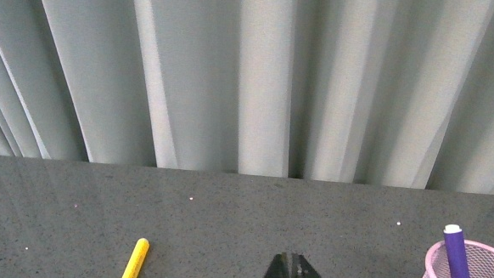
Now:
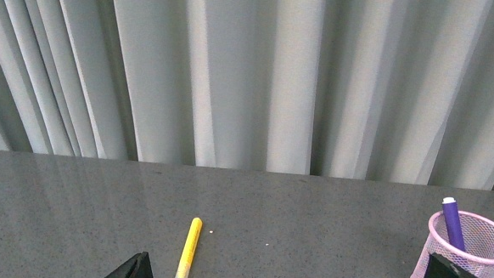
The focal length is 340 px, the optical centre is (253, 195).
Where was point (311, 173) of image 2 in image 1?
[290, 175]
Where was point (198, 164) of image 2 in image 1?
[158, 165]
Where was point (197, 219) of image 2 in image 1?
[143, 241]
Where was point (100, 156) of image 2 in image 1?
[44, 155]
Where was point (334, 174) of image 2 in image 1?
[317, 176]
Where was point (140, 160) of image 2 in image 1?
[90, 160]
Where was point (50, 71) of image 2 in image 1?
out of view
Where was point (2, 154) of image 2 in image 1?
out of view
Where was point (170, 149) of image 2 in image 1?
[125, 147]
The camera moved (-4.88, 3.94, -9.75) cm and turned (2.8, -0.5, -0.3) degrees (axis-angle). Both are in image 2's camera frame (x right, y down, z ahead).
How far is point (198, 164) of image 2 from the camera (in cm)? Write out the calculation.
In image 1: (158, 165)
Lens distortion: small
With the camera's turn undone = (158, 165) rotated by (-2.8, 0.5, 0.3) degrees = (162, 181)
Shift in x = 162 - 198 = -36 px
Pixels from centre = 162 - 253 = -91 px
Depth = (focal length * move right - pixels from centre * move ahead) / shift = (340 * (-4.88) - (-91) * (-9.75)) / (-36) = (-1659.2 - 887.25) / (-36) = -2546.45 / (-36) = 70.7 cm
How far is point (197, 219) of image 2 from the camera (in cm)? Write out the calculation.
In image 1: (143, 241)
Lens distortion: small
With the camera's turn undone = (143, 241) rotated by (-2.8, 0.5, 0.3) degrees = (145, 257)
Shift in x = 145 - 197 = -52 px
Pixels from centre = 145 - 253 = -108 px
Depth = (focal length * move right - pixels from centre * move ahead) / shift = (340 * (-4.88) - (-108) * (-9.75)) / (-52) = (-1659.2 - 1053) / (-52) = -2712.2 / (-52) = 52.2 cm
